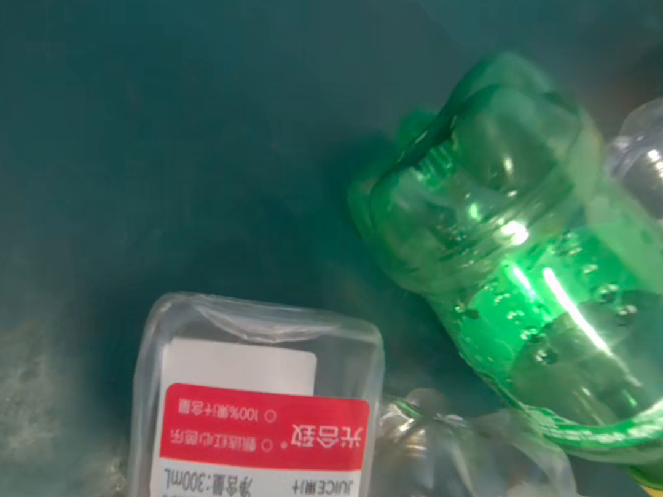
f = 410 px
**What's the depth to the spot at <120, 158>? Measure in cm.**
12 centimetres

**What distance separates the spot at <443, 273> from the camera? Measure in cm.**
12 centimetres

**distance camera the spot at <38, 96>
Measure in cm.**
11 centimetres

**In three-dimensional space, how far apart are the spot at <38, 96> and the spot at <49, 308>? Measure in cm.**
6 centimetres

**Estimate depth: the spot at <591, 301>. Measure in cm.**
11 centimetres

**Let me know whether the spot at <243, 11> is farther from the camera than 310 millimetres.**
no

